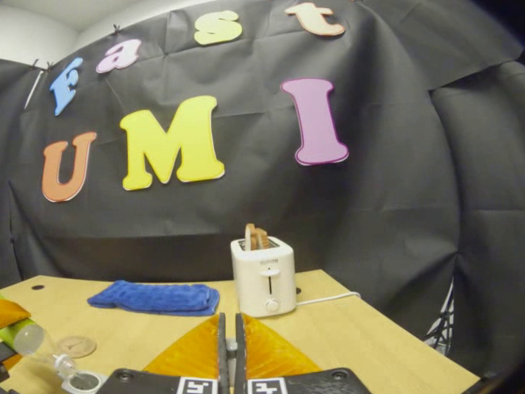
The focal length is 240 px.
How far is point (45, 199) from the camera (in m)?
0.737
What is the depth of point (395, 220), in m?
0.554
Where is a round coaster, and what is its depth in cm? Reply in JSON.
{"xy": [75, 345], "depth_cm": 30.7}
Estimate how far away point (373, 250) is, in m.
0.586
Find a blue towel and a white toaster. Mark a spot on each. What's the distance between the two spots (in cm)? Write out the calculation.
Blue towel: at (170, 299), depth: about 53.4 cm
White toaster: at (265, 272), depth: about 43.1 cm
Gap in the image plane: about 24.6 cm
Depth gap = 53.4 - 43.1 = 10.3 cm
Total distance = sqrt(gap in the image plane^2 + depth gap^2) = sqrt(24.6^2 + 10.3^2) = 26.7 cm
